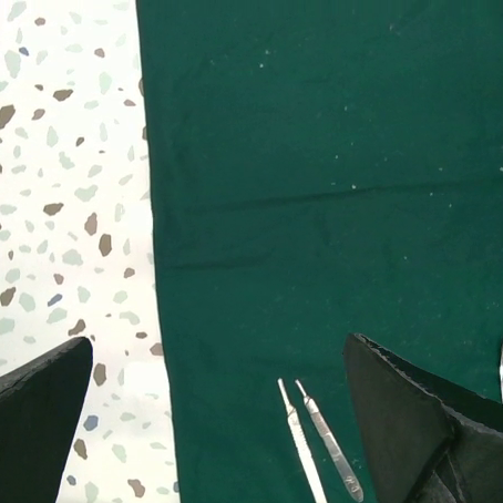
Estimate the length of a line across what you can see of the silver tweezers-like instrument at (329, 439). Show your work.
Real span ≈ 10.9 cm
Edges: (305, 390), (361, 502)
Apparent span = sqrt((361 - 305)^2 + (502 - 390)^2) = 125 px
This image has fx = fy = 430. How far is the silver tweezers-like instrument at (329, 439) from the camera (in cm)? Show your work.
Depth = focal length * real span / apparent span = 430 * 10.9 / 125 = 37.5 cm
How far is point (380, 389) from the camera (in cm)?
11.2
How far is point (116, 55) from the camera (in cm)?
39.7
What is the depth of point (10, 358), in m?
0.40
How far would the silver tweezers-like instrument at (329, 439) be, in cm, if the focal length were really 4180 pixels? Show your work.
Depth = focal length * real span / apparent span = 4180 * 10.9 / 125 = 364.5 cm
